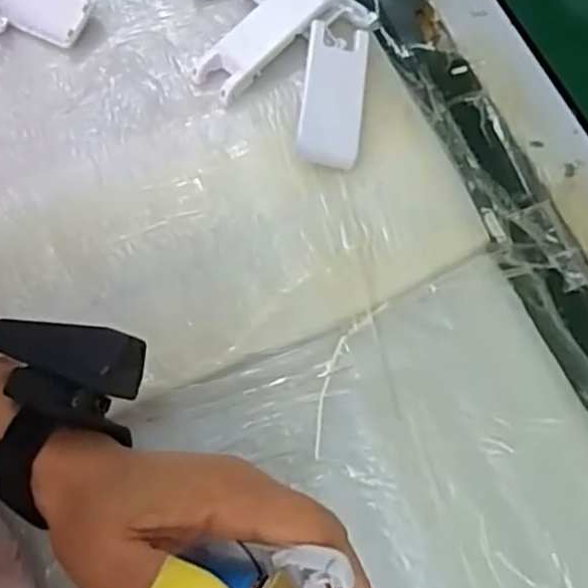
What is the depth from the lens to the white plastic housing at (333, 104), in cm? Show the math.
Opposite edges: (356, 29), (340, 170)
Physical size across the line of sight: about 9.1 cm
Size in pixels = sqrt((356 - 340)^2 + (170 - 29)^2) = 142 px
Focal length: about 700 px
Distance = focal length * physical size / size in pixels = 700 * 9.1 / 142 = 44.9 cm
